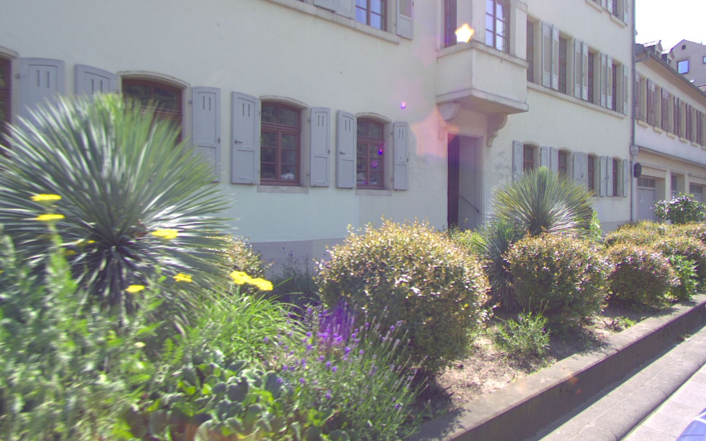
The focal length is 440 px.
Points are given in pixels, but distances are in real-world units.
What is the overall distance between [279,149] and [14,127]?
3.84 metres

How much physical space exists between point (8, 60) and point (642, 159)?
69.8 ft

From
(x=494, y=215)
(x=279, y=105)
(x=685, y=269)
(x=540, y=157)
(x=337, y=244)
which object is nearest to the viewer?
(x=494, y=215)

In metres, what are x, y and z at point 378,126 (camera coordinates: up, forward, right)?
(2.01, 9.77, 0.57)

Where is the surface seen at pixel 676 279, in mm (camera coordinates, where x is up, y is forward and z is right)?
(-697, 5509, 3992)

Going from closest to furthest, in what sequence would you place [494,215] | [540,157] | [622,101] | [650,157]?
[494,215], [540,157], [622,101], [650,157]

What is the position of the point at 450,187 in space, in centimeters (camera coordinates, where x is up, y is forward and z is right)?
(89, 1221, 269)

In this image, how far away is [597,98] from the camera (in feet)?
53.8

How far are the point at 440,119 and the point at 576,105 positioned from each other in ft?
23.6

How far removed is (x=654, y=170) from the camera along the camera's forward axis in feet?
65.3

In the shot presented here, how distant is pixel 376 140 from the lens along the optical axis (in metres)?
9.54

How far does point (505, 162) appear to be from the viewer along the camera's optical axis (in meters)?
12.4

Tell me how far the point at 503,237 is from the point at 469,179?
7.14 meters

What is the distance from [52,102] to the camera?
18.6 ft

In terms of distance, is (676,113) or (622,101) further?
(676,113)

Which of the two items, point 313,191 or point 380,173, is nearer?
point 313,191

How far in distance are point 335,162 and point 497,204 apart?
12.4 ft

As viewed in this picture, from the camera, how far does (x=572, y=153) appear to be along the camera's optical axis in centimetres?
1500

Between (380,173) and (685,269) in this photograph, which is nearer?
(685,269)

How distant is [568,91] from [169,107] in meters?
13.3

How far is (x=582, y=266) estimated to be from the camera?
7.65 m

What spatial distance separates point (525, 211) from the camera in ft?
18.9

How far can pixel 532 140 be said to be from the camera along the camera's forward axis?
523 inches
